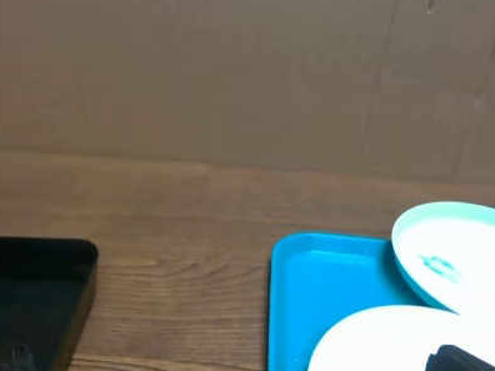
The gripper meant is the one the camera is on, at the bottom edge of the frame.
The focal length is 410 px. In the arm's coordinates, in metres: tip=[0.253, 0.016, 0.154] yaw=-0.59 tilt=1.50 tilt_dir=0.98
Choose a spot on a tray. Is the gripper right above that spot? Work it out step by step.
Tray: at (293, 305)
Spot straight below the gripper: below the image
Error right in the image ~ 0.063 m
Error up in the image ~ 0.204 m
Image right, in the arm's axes = (cos(yaw), sin(yaw)) = (cos(-0.59), sin(-0.59)) = (0.831, -0.556)
Image up, in the arm's axes = (-sin(yaw), cos(yaw)) = (0.556, 0.831)
Move = error right * image right + error up * image up = 0.063 * (0.831, -0.556) + 0.204 * (0.556, 0.831) = (0.166, 0.134) m
Target = tip + move = (0.253, 0.016) + (0.166, 0.134) = (0.419, 0.150) m
Distance to move = sqrt(0.166**2 + 0.134**2) = 0.213 m
Lined up (within 0.02 m)? 0.213 >= 0.02, so no
